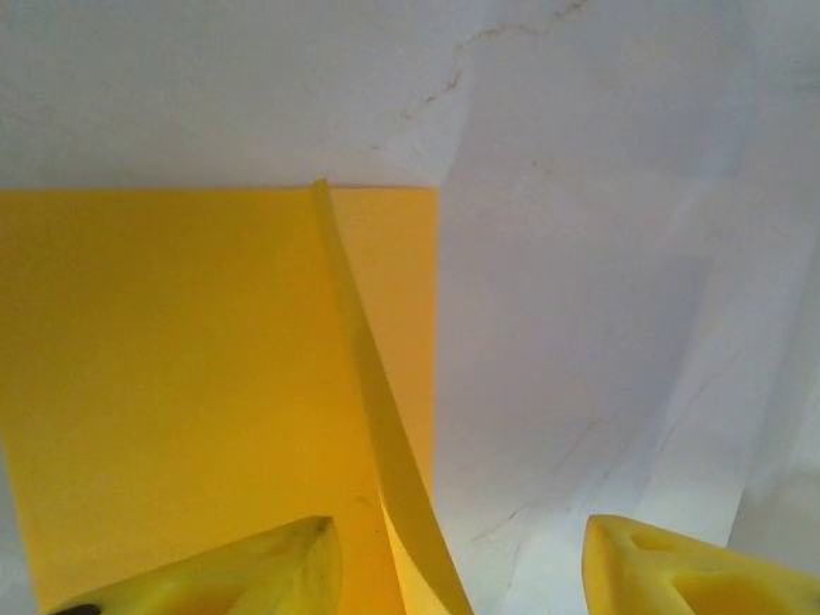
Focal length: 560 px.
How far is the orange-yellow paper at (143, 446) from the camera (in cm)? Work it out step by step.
Actual size ~ 7.2 cm
Edge pixels: (10, 474), (364, 402)
Size in the image = sqrt((364 - 10)**2 + (474 - 402)**2) = 361 px
Distance = focal length * actual size / size in the image = 560 * 7.2 / 361 = 11.2 cm
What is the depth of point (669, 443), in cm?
34.8
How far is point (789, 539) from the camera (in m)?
0.605
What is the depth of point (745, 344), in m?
0.443
